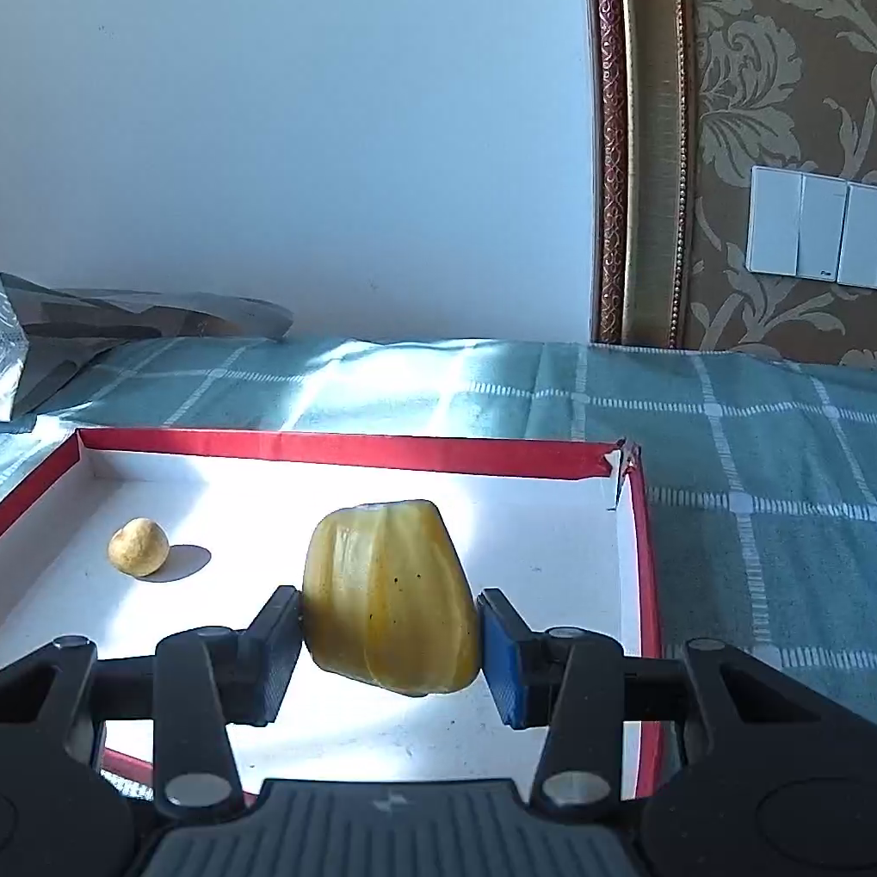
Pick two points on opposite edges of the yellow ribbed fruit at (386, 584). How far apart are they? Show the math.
Physical size ≈ 4.0 cm
Opposite edges: (377, 503), (398, 691)
Apparent size = √((398 − 377)² + (691 − 503)²) = 189 px
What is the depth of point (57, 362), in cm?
47.4
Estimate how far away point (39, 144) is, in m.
0.66
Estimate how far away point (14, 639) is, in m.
0.26
